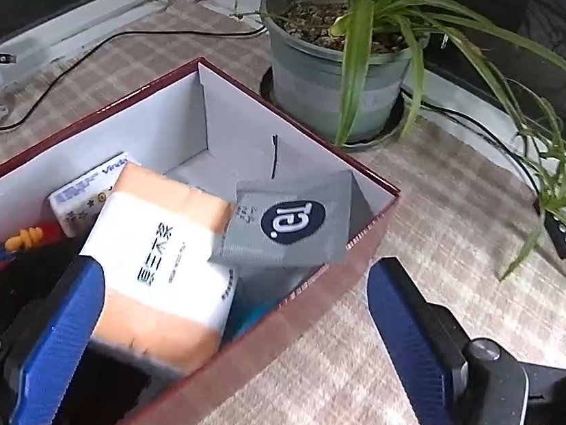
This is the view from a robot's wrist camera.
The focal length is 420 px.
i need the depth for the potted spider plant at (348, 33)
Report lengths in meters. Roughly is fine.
0.26
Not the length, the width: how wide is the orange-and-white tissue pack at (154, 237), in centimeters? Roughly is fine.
8
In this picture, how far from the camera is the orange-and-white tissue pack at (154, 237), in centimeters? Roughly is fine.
23
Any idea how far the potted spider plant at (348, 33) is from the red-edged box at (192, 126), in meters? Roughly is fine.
0.16
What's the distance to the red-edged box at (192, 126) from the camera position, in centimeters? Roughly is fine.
37
